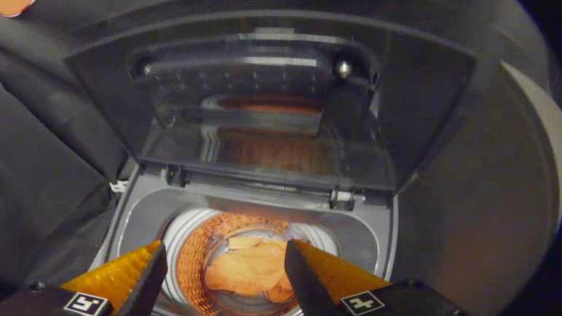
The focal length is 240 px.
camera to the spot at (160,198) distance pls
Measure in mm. 296mm.
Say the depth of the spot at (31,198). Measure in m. About 0.520m.
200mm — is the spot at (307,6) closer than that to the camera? No.
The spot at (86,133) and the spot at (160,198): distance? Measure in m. It's about 0.740m.
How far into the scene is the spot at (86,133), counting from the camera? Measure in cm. Somewhere near 69.7cm.
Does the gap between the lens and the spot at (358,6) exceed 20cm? Yes.
